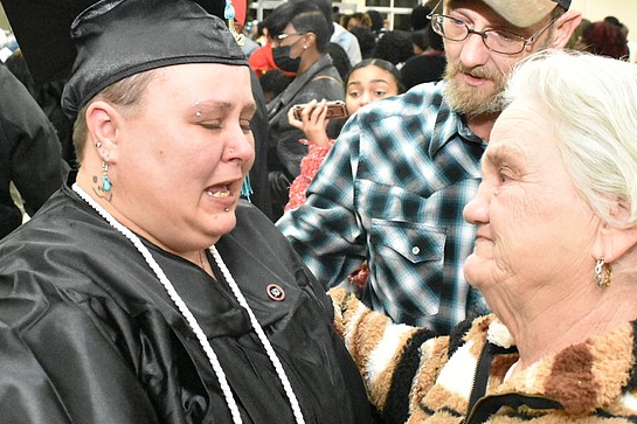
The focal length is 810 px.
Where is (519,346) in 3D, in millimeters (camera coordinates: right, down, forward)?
(300, 200, 1225)

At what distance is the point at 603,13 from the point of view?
21.5 metres

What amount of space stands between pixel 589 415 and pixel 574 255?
22 centimetres

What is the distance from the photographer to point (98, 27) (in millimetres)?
1310

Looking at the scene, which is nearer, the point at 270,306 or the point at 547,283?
the point at 547,283

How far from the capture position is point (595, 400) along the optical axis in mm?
999

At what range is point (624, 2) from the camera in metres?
21.4

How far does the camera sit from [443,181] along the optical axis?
1.71 meters

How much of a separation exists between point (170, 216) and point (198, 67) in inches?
9.4

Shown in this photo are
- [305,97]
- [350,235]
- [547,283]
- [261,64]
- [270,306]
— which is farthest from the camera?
[261,64]

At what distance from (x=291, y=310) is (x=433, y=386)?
10.9 inches

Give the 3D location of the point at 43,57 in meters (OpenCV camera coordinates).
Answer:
(-0.49, -0.27, 1.42)

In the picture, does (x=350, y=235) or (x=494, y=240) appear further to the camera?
(x=350, y=235)

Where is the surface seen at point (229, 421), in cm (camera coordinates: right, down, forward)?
(-13, 30, 118)

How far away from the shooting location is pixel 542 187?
1135 millimetres

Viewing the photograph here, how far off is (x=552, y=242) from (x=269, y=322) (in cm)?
50

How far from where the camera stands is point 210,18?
1352 mm

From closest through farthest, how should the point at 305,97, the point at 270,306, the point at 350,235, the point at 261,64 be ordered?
1. the point at 270,306
2. the point at 350,235
3. the point at 305,97
4. the point at 261,64

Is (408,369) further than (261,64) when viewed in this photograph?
No

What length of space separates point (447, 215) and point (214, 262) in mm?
519

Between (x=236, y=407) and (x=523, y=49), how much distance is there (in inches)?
36.8

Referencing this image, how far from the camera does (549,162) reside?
1.13 metres

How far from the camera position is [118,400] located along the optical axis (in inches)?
41.9
